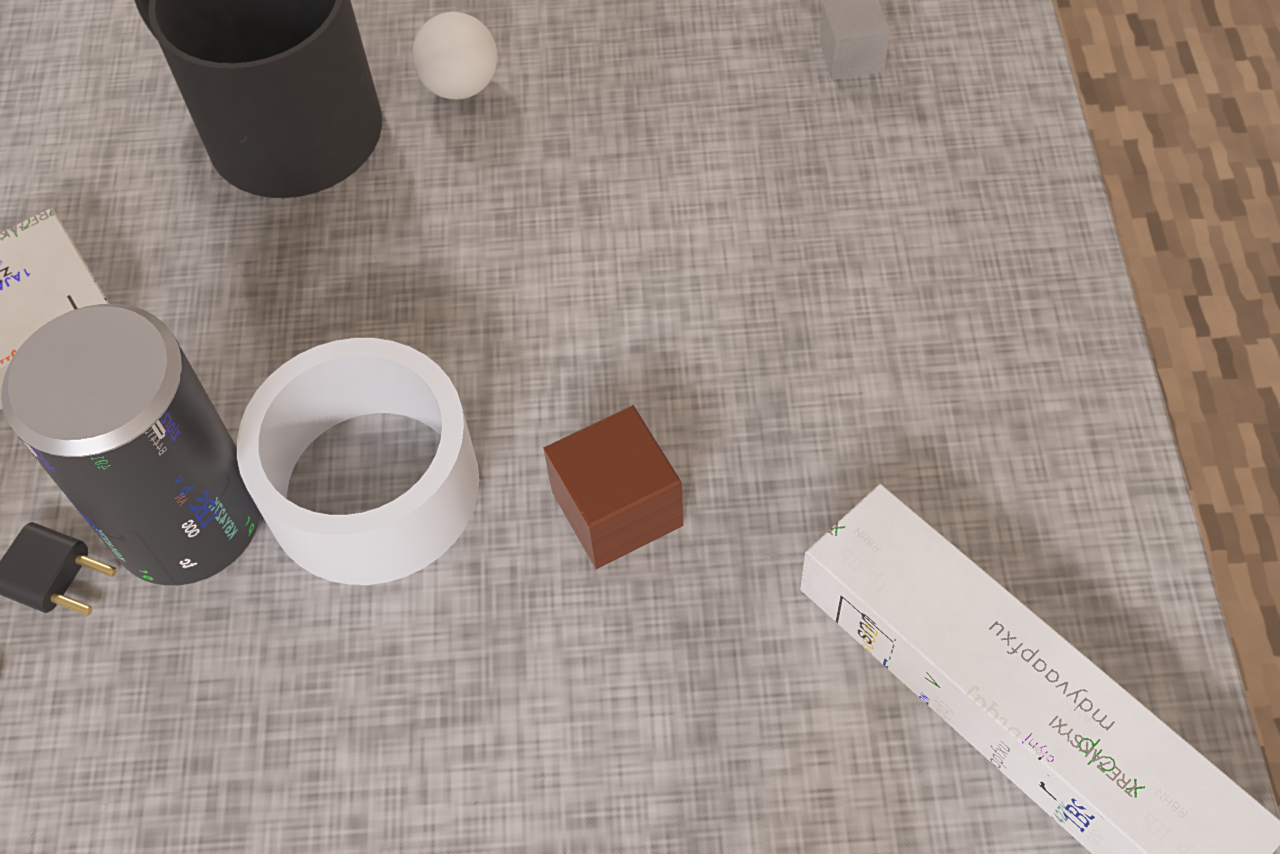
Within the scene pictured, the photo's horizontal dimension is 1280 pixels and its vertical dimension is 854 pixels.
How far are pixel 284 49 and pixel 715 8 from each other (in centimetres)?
22.7

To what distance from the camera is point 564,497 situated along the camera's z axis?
61.7 cm

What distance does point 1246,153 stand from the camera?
1.833m

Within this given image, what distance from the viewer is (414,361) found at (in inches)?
24.64

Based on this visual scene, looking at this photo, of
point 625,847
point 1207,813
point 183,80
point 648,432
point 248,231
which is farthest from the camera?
point 248,231

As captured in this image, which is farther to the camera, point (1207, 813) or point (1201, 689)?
point (1201, 689)

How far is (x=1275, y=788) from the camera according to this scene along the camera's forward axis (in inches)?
56.64

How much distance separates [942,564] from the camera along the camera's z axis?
0.580 m

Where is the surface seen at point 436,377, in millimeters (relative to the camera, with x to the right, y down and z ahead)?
(-85, -21, 621)

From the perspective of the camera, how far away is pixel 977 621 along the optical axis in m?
0.567

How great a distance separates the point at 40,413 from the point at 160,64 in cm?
31.6

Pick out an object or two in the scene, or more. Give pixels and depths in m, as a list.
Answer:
- block (615, 486): 0.599 m

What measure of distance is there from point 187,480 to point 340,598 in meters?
0.089

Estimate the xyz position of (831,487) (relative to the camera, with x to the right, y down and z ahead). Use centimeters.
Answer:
(8.3, 2.6, 64.2)

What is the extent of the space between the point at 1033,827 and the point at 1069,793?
34 mm

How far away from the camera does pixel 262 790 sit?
585mm

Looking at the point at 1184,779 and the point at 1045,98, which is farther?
the point at 1045,98

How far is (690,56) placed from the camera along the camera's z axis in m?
0.772
